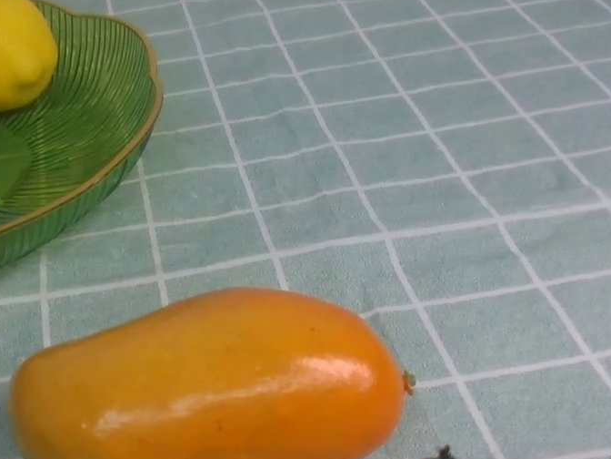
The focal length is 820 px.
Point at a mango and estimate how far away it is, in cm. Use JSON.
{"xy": [186, 411], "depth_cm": 22.7}
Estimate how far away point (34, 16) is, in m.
0.430
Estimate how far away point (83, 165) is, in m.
0.407
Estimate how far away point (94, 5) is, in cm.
56.4
